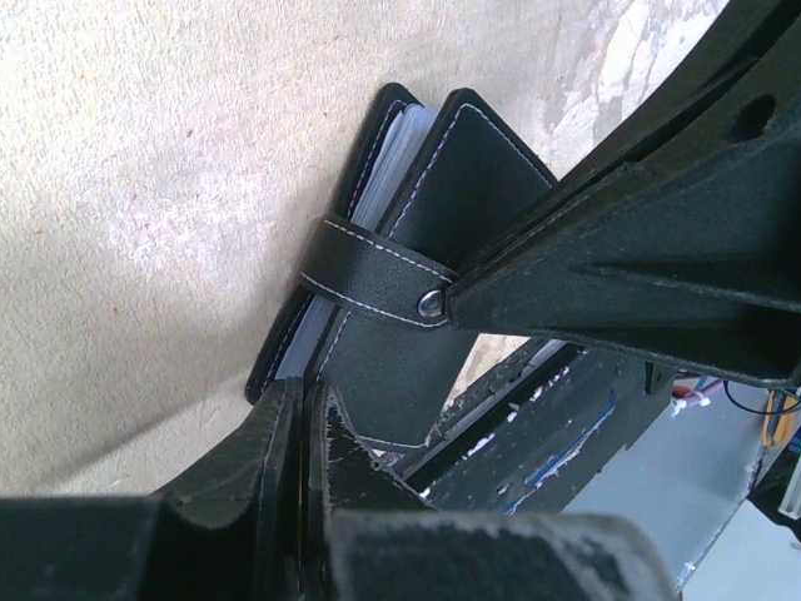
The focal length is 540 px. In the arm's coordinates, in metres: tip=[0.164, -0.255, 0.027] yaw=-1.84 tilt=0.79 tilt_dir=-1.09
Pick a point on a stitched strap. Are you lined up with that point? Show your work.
Stitched strap: at (361, 269)
Going straight down, the gripper lands at: (276, 372)
Offset right in the picture ≈ 0.016 m
Offset up in the picture ≈ 0.033 m
Picture right, in the arm's axes = (cos(yaw), sin(yaw)) = (cos(-1.84), sin(-1.84)) = (-0.266, -0.964)
Picture up, in the arm's axes = (-sin(yaw), cos(yaw)) = (0.964, -0.266)
Move = offset right × picture right + offset up × picture up = 0.016 × (-0.266, -0.964) + 0.033 × (0.964, -0.266) = (0.028, -0.024) m
Target = tip + move = (0.164, -0.255) + (0.028, -0.024) = (0.192, -0.279) m
Distance to move = √(0.028² + (-0.024)²) = 0.037 m
Lined up (within 0.02 m)? 0.037 ≥ 0.02, so no
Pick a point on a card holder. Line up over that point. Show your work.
Card holder: at (391, 359)
Going straight down, the gripper lands at: (276, 372)
Offset right in the picture ≈ 0.032 m
Offset up in the picture ≈ 0.001 m
Picture right, in the arm's axes = (cos(yaw), sin(yaw)) = (cos(-1.84), sin(-1.84)) = (-0.266, -0.964)
Picture up, in the arm's axes = (-sin(yaw), cos(yaw)) = (0.964, -0.266)
Move = offset right × picture right + offset up × picture up = 0.032 × (-0.266, -0.964) + 0.001 × (0.964, -0.266) = (-0.008, -0.031) m
Target = tip + move = (0.164, -0.255) + (-0.008, -0.031) = (0.156, -0.286) m
Distance to move = √((-0.008)² + (-0.031)²) = 0.032 m
Lined up before the move (within 0.02 m)? 0.032 ≥ 0.02, so no
